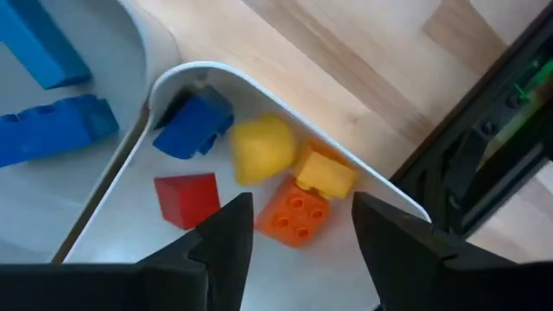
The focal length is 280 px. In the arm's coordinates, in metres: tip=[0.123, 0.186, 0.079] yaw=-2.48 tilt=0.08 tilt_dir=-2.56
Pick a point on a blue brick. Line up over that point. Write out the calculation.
Blue brick: at (35, 40)
Spot straight below the gripper: (293, 153)
Offset right in the picture ~ -0.122 m
Offset up in the picture ~ 0.061 m
Picture right, in the arm's axes = (cos(yaw), sin(yaw)) = (cos(-2.48), sin(-2.48)) = (-0.789, -0.614)
Picture up, in the arm's axes = (-sin(yaw), cos(yaw)) = (0.614, -0.789)
Move = offset right * picture right + offset up * picture up = -0.122 * (-0.789, -0.614) + 0.061 * (0.614, -0.789) = (0.134, 0.027) m
Target = tip + move = (0.123, 0.186) + (0.134, 0.027) = (0.257, 0.213) m
Distance to move = sqrt(0.134**2 + 0.027**2) = 0.137 m
Lined up before moving (within 0.02 m)? 0.137 >= 0.02, so no
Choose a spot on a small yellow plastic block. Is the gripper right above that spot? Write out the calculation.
Small yellow plastic block: at (263, 142)
Spot straight below the gripper: (293, 153)
Offset right in the picture ~ -0.018 m
Offset up in the picture ~ 0.010 m
Picture right, in the arm's axes = (cos(yaw), sin(yaw)) = (cos(-2.48), sin(-2.48)) = (-0.789, -0.614)
Picture up, in the arm's axes = (-sin(yaw), cos(yaw)) = (0.614, -0.789)
Move = offset right * picture right + offset up * picture up = -0.018 * (-0.789, -0.614) + 0.010 * (0.614, -0.789) = (0.020, 0.003) m
Target = tip + move = (0.123, 0.186) + (0.020, 0.003) = (0.143, 0.189) m
Distance to move = sqrt(0.020**2 + 0.003**2) = 0.02022 m
Lined up (within 0.02 m)? 0.02022 >= 0.02, so no
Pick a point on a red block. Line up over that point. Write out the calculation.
Red block: at (187, 193)
Spot straight below the gripper: (293, 153)
Offset right in the picture ~ -0.067 m
Offset up in the picture ~ -0.029 m
Picture right, in the arm's axes = (cos(yaw), sin(yaw)) = (cos(-2.48), sin(-2.48)) = (-0.789, -0.614)
Picture up, in the arm's axes = (-sin(yaw), cos(yaw)) = (0.614, -0.789)
Move = offset right * picture right + offset up * picture up = -0.067 * (-0.789, -0.614) + (-0.029) * (0.614, -0.789) = (0.035, 0.064) m
Target = tip + move = (0.123, 0.186) + (0.035, 0.064) = (0.158, 0.250) m
Distance to move = sqrt(0.035**2 + 0.064**2) = 0.073 m
Lined up before moving (within 0.02 m)? 0.073 >= 0.02, so no
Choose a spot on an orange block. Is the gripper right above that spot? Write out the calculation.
Orange block: at (292, 217)
Spot straight below the gripper: (293, 153)
Offset right in the picture ~ 0.000 m
Offset up in the picture ~ -0.047 m
Picture right, in the arm's axes = (cos(yaw), sin(yaw)) = (cos(-2.48), sin(-2.48)) = (-0.789, -0.614)
Picture up, in the arm's axes = (-sin(yaw), cos(yaw)) = (0.614, -0.789)
Move = offset right * picture right + offset up * picture up = 0.000 * (-0.789, -0.614) + (-0.047) * (0.614, -0.789) = (-0.029, 0.037) m
Target = tip + move = (0.123, 0.186) + (-0.029, 0.037) = (0.094, 0.223) m
Distance to move = sqrt((-0.029)**2 + 0.037**2) = 0.047 m
Lined up (within 0.02 m)? 0.047 >= 0.02, so no
